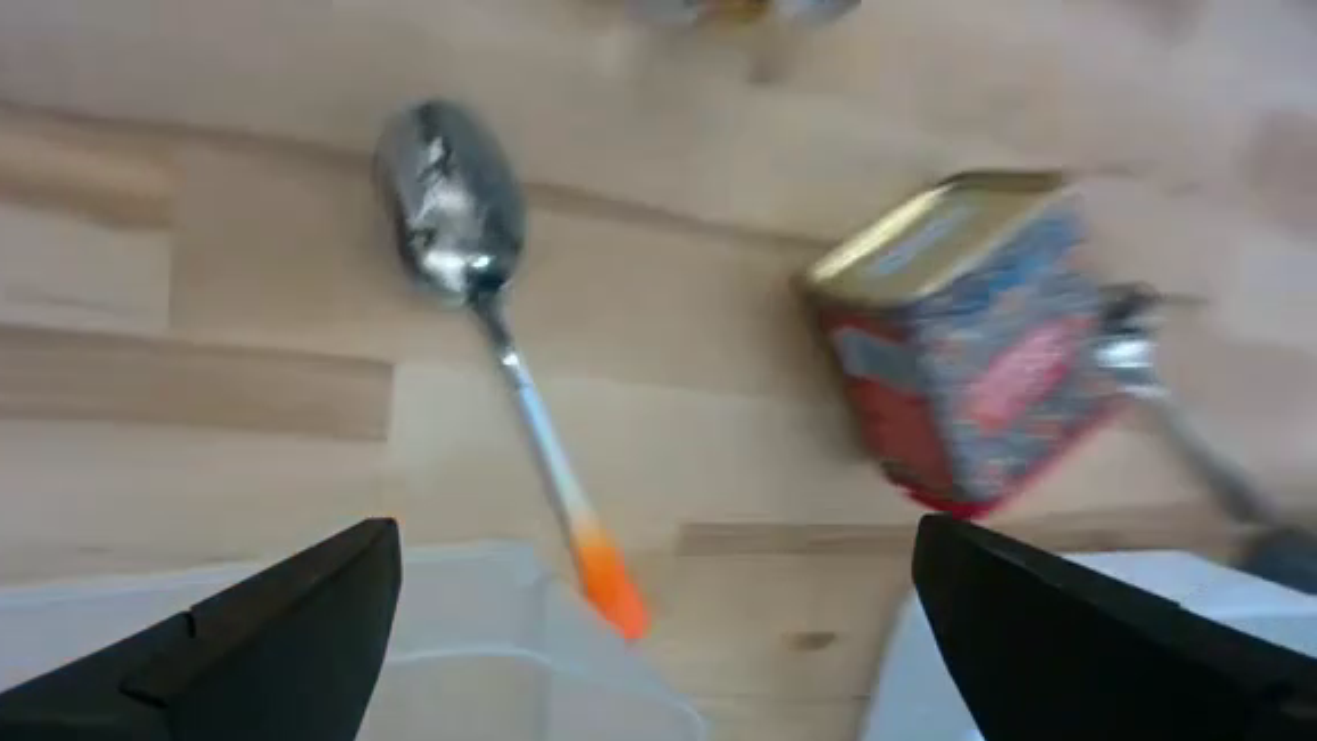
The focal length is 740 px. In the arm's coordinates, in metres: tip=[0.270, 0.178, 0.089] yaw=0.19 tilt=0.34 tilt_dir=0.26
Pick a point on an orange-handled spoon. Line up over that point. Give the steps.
Orange-handled spoon: at (547, 445)
Where the gripper would land: (504, 372)
Error right in the image ≈ 0.012 m
Error up in the image ≈ -0.023 m
Image right, in the arm's axes = (cos(yaw), sin(yaw)) = (cos(0.19), sin(0.19)) = (0.982, 0.189)
Image up, in the arm's axes = (-sin(yaw), cos(yaw)) = (-0.189, 0.982)
Move = error right * image right + error up * image up = 0.012 * (0.982, 0.189) + (-0.023) * (-0.189, 0.982) = (0.016, -0.020) m
New position = tip + move = (0.270, 0.178) + (0.016, -0.020) = (0.286, 0.158) m
Length of the move = sqrt(0.016^2 + (-0.020)^2) = 0.026 m
Lined up before the move (within 0.02 m)? 0.026 >= 0.02, so no
